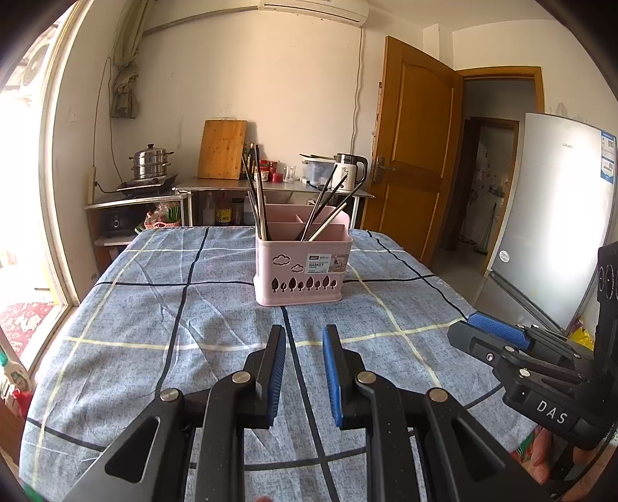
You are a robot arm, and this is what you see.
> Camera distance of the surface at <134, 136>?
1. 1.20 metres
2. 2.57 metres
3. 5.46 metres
1
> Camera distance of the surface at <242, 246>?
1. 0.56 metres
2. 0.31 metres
1
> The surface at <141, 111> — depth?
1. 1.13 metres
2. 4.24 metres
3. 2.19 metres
1
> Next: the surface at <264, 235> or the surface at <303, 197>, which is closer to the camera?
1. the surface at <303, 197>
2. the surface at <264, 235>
2
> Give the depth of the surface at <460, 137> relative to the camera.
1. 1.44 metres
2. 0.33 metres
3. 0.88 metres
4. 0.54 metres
1
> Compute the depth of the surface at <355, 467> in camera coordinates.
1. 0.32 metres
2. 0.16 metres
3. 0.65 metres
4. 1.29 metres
2
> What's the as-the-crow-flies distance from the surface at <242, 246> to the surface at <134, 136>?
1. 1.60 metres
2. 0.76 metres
1
